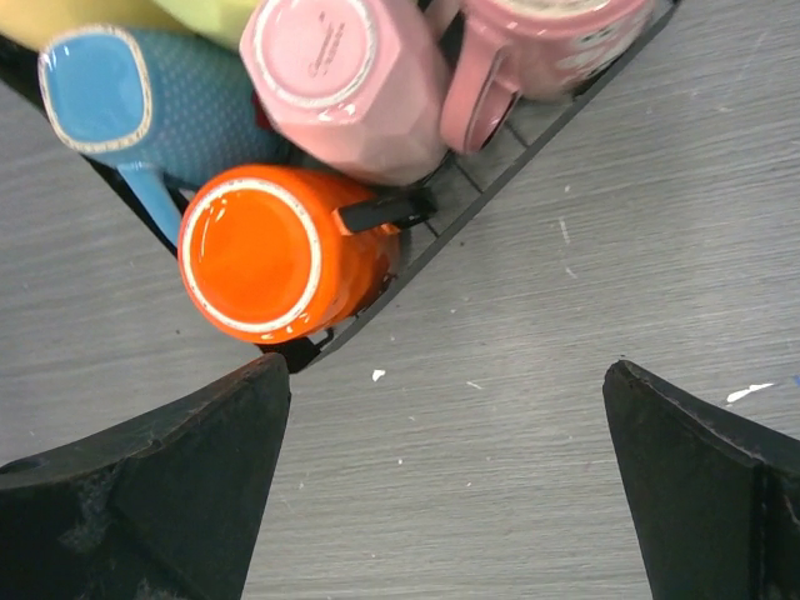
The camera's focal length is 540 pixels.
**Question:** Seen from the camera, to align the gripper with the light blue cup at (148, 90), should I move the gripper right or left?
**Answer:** left

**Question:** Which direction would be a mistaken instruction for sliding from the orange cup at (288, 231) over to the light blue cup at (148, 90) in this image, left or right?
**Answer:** right

